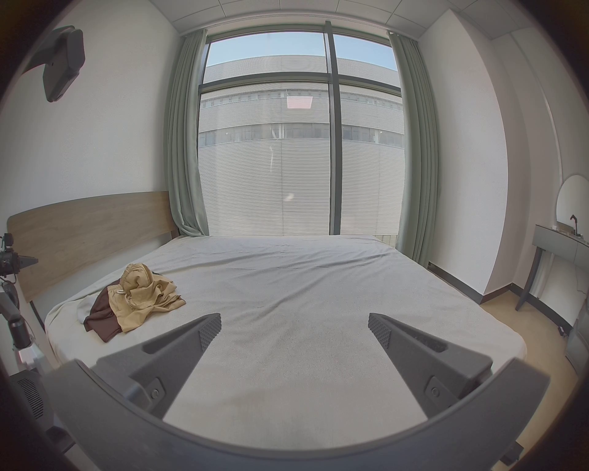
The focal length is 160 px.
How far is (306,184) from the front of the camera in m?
1.532

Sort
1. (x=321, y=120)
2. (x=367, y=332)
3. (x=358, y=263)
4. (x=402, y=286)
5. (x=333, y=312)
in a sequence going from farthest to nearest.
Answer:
(x=321, y=120)
(x=358, y=263)
(x=402, y=286)
(x=333, y=312)
(x=367, y=332)

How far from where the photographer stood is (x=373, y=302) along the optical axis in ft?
1.727

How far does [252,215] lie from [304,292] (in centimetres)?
116.5

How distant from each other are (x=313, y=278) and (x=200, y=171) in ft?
5.131

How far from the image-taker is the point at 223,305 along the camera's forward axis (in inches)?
20.82

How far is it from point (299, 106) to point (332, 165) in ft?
2.314

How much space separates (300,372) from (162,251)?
1270mm

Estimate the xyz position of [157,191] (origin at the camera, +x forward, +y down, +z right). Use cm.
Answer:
(113.7, -40.1, -123.9)

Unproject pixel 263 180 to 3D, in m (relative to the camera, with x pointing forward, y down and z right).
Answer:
(1.514, -0.544, -0.302)

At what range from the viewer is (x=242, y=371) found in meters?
0.295

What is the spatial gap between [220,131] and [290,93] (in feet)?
2.708

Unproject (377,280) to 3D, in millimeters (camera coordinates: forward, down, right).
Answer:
(678, 210, 389)

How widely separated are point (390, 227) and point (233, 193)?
1.659m

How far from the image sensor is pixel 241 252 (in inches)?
41.45

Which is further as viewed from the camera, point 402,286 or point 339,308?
point 402,286

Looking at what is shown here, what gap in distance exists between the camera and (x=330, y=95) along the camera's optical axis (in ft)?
4.082

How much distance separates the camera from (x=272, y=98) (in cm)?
130.3

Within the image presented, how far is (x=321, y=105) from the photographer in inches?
52.47

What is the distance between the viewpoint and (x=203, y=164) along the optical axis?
1434mm

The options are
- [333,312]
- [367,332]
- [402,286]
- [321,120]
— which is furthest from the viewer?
[321,120]

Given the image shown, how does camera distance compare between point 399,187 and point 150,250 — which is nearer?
point 150,250

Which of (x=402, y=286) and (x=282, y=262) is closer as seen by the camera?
(x=402, y=286)
